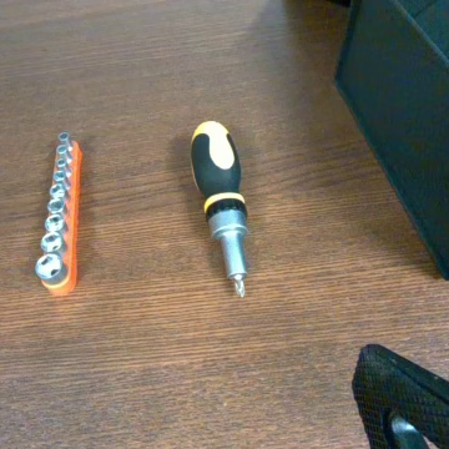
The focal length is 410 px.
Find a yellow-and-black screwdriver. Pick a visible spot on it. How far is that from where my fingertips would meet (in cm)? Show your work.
Where the fingertips would meet: pixel (162, 368), depth: about 9.5 cm
Yellow-and-black screwdriver: pixel (213, 155), depth: about 24.9 cm
Forward = object depth - fingertip depth = 24.9 - 9.5 = 15.4 cm
Right of the fingertips: about 3.0 cm
Down from the fingertips: about -7.7 cm
Straight-line distance = sqrt(forward^2 + right^2 + down^2) = sqrt(15.4^2 + 3.0^2 + (-7.7)^2) = 17.5 cm
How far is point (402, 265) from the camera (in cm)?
22.4
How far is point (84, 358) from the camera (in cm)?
21.7
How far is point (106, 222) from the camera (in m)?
0.27
